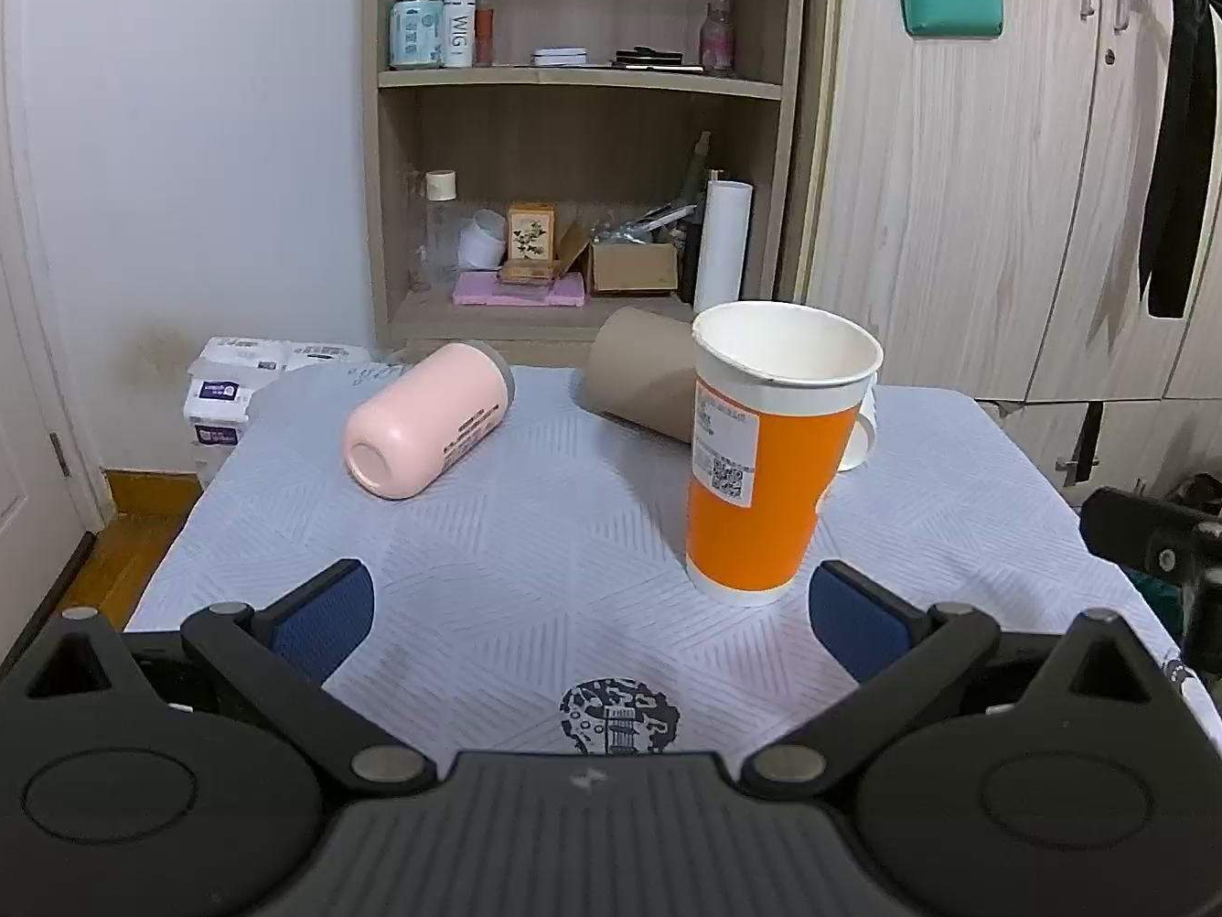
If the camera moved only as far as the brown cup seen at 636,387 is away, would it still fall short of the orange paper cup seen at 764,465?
no
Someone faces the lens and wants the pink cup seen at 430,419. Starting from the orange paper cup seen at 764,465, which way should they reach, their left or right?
right
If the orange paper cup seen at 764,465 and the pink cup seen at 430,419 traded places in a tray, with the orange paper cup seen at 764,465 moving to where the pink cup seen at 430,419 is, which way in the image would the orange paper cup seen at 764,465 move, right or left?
left
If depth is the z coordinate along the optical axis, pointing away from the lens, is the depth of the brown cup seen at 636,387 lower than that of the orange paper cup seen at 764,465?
no
